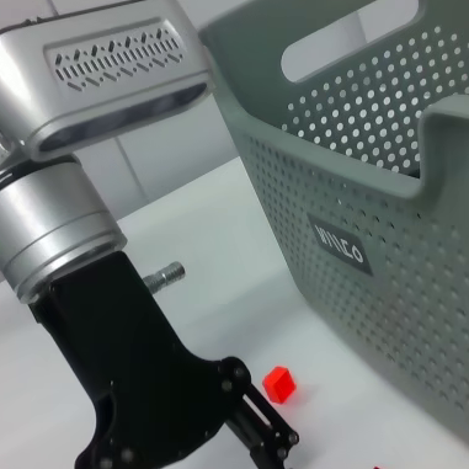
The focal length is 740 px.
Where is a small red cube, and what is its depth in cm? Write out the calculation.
Pixel: (277, 380)
Opposite edges: (267, 373), (291, 397)
Apparent span = sqrt((291 - 267)^2 + (397 - 373)^2) = 34 px
True span: about 2.0 cm
Depth = focal length * true span / apparent span = 740 * 2.0 / 34 = 43.5 cm
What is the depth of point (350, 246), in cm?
33.4
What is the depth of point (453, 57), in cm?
52.8
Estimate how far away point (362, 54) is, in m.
0.51
